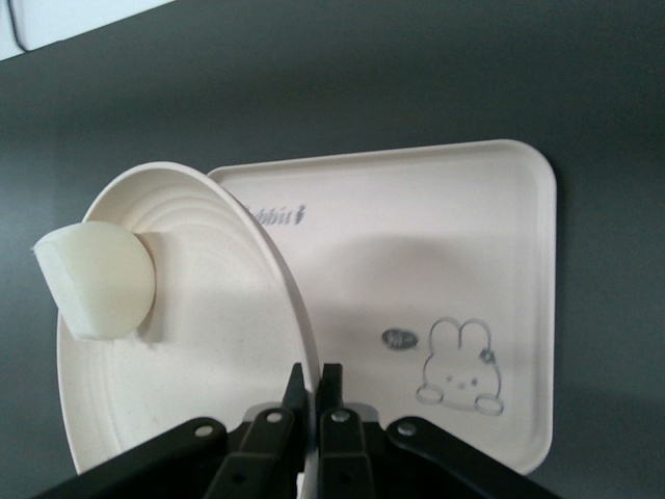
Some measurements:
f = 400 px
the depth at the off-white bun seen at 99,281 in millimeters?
Around 195 mm
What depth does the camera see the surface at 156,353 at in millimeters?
Around 229 mm
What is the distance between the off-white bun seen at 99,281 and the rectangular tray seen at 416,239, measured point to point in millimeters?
Around 203 mm
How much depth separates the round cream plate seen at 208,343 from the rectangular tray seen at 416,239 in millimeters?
Around 90 mm
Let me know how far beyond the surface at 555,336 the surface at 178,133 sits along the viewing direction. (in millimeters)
Around 151 mm
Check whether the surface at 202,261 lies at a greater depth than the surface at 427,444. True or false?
True
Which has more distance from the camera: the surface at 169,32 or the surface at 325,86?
The surface at 169,32
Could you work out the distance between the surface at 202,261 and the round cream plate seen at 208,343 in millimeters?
Around 42 mm
